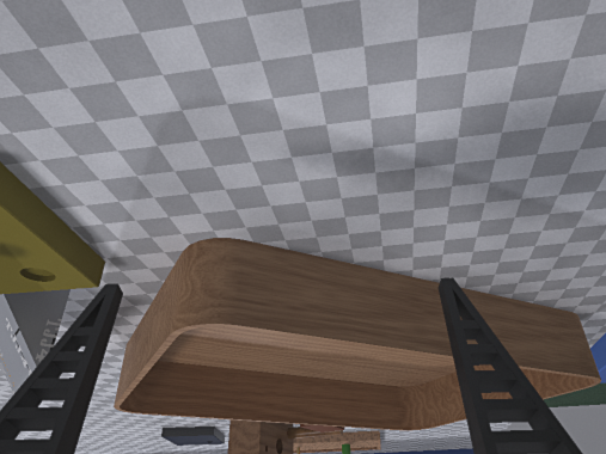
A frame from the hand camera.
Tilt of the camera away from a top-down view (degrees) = 59
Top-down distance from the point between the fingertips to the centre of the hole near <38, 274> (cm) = 14.1
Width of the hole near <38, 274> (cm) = 1.5
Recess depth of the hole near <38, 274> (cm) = 0.3
